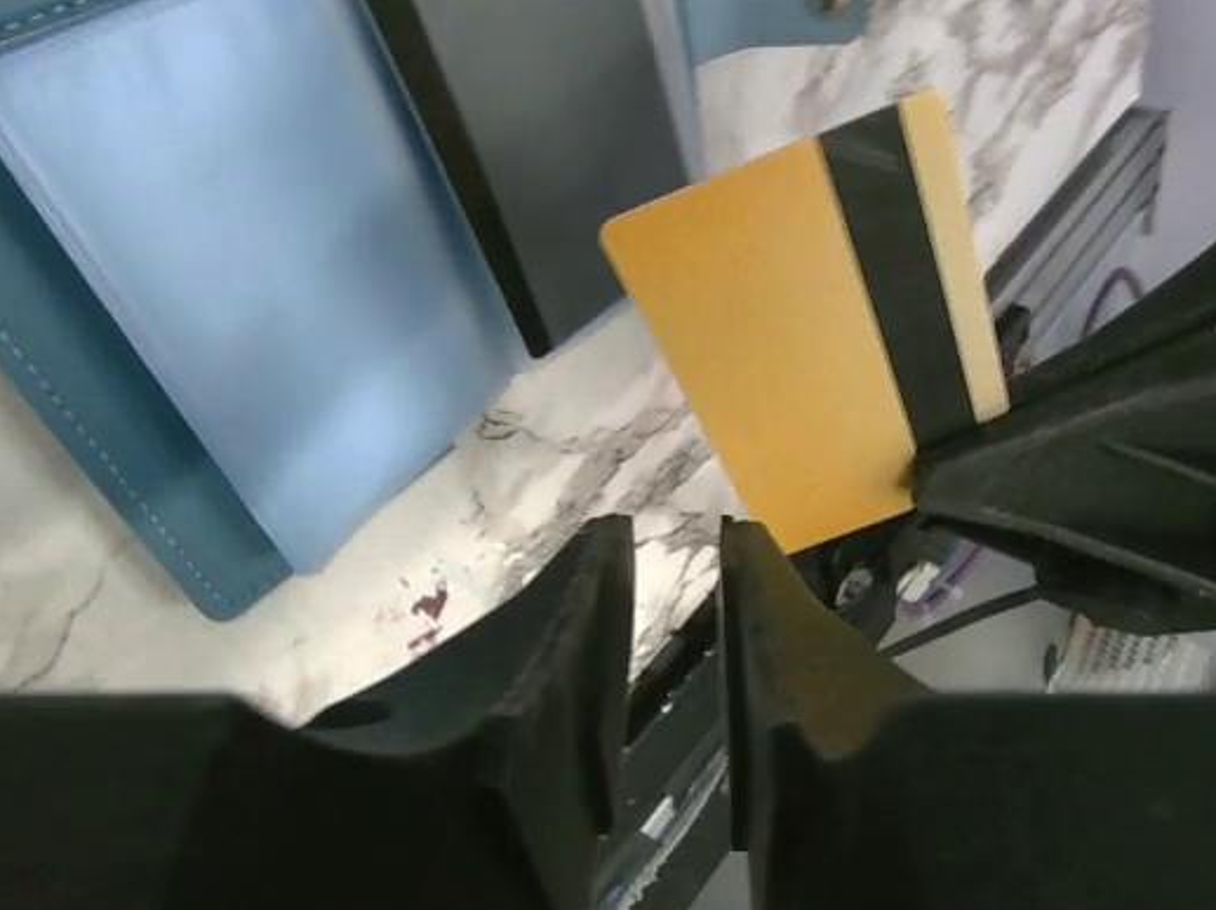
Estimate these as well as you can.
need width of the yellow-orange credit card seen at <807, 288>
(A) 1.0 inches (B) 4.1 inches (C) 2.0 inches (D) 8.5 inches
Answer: (C)
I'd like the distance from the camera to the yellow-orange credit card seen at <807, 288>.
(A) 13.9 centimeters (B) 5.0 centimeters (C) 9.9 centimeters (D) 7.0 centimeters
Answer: (A)
